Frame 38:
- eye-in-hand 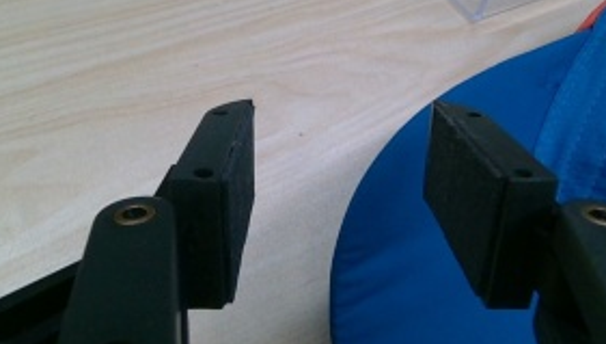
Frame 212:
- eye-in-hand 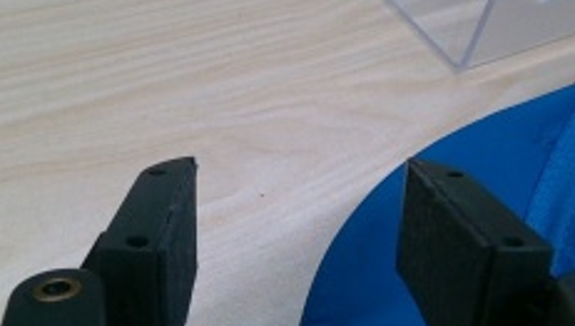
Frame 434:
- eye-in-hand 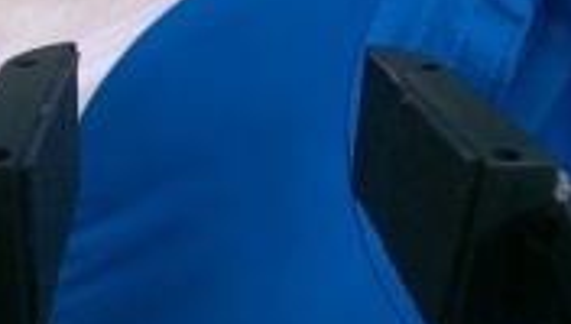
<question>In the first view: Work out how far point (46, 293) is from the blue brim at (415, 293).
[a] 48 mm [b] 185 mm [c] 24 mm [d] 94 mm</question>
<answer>d</answer>
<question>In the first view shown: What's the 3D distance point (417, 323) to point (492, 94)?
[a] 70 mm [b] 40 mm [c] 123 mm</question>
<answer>a</answer>
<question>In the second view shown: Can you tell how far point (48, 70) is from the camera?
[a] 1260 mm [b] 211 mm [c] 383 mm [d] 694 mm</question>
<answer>b</answer>
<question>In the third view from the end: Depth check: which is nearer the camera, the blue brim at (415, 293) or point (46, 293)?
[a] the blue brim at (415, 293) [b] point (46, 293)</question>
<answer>b</answer>
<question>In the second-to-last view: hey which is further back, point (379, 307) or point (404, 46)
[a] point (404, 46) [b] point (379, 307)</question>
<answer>a</answer>
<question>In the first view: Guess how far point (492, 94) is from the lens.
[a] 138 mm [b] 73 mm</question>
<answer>a</answer>
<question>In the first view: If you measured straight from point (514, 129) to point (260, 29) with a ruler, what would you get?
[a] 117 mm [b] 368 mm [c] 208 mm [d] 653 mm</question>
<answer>a</answer>
